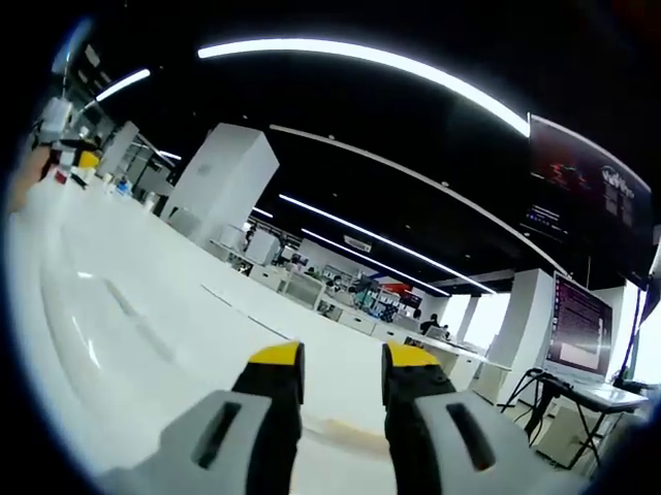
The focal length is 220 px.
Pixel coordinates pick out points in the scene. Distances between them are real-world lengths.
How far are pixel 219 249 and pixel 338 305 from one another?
6.818ft

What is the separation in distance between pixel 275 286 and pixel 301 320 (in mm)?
1834

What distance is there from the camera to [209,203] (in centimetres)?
266.1

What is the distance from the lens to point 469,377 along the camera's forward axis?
218.3 centimetres

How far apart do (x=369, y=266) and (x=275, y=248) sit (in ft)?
8.58

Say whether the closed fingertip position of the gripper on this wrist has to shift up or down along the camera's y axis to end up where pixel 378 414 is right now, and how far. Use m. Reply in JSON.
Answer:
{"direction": "down", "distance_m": 0.205}

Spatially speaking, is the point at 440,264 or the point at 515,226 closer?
the point at 515,226

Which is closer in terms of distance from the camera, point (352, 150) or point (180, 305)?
point (180, 305)

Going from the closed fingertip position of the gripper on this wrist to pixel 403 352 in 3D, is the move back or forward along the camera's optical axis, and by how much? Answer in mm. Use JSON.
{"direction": "back", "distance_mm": 31}

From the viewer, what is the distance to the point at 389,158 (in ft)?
9.08

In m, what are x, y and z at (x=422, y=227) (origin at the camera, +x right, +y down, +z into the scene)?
(1.533, -0.441, 3.968)

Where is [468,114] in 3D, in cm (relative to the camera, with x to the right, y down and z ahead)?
(126.6, -137.0, 160.8)

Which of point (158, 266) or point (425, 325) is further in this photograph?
point (425, 325)

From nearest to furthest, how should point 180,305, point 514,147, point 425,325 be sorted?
point 180,305, point 514,147, point 425,325

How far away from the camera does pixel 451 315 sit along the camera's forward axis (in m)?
4.73

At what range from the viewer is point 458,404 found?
0.174 feet

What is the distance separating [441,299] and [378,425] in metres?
5.25

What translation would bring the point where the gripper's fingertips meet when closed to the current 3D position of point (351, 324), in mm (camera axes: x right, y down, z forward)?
(86, 776, 2214)

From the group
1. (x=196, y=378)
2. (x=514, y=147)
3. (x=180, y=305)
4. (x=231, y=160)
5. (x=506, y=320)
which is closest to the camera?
(x=196, y=378)

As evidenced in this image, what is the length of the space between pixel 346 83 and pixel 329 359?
8.320 feet

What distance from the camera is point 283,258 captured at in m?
4.90

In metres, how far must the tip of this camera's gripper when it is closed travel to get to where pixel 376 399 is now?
0.30

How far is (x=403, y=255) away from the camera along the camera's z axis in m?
4.94

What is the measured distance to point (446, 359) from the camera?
2476 mm

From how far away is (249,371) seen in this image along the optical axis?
0.239 ft

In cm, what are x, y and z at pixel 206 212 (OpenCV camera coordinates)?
(-195.2, -53.4, 262.6)

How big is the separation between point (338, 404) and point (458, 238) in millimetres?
4138
